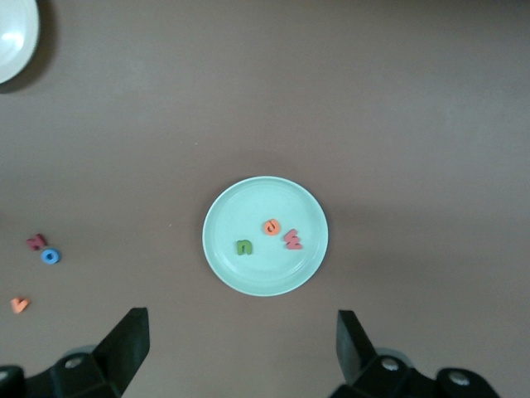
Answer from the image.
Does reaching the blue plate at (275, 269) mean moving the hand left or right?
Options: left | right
right
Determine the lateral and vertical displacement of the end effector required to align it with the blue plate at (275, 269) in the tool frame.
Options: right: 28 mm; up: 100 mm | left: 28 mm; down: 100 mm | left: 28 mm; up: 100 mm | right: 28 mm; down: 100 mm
right: 28 mm; down: 100 mm
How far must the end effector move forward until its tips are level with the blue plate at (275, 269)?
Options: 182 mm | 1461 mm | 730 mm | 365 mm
365 mm
